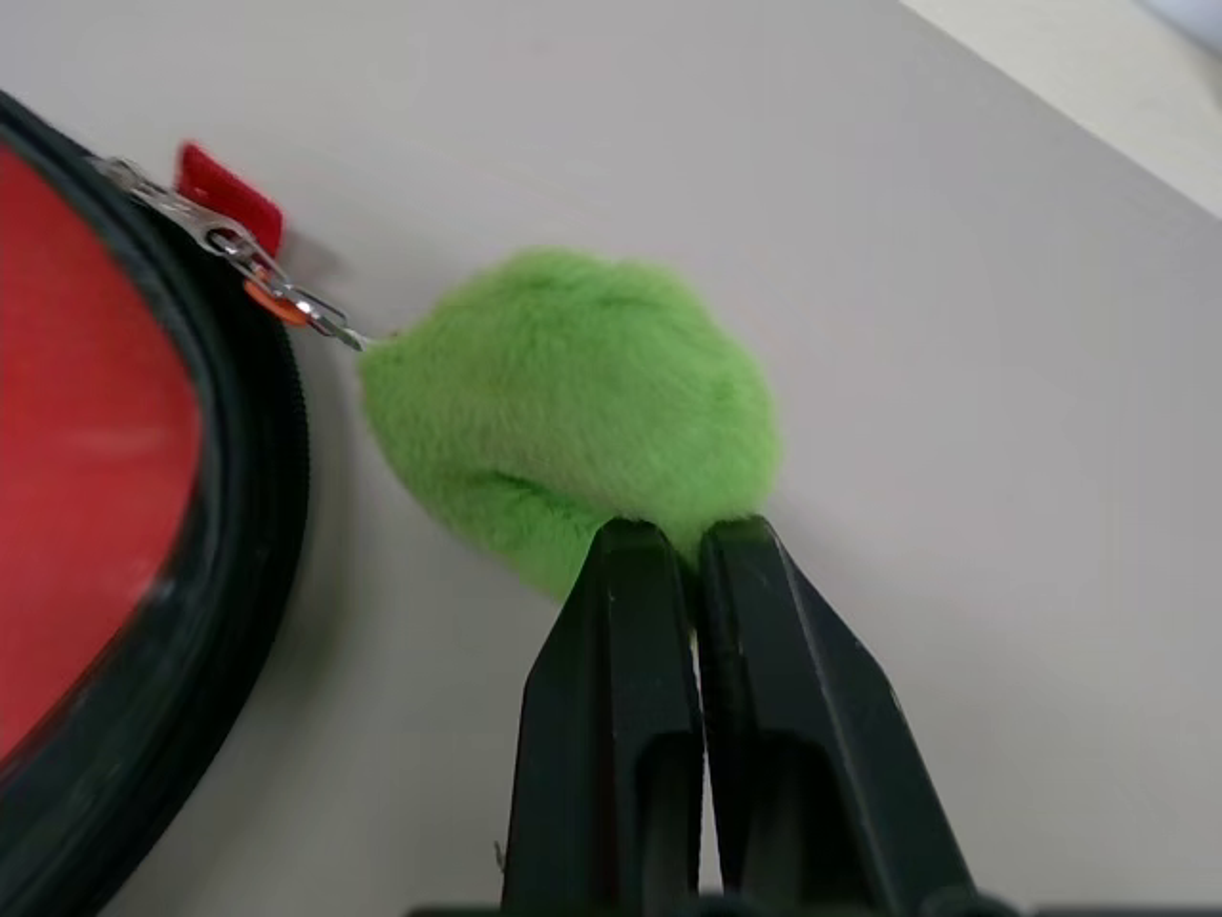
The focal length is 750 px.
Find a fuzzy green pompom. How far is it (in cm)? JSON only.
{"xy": [569, 392], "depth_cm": 8.7}
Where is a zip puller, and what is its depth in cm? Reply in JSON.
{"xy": [222, 237], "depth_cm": 12.3}
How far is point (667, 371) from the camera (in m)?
0.085
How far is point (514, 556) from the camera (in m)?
0.103
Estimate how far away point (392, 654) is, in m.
0.127
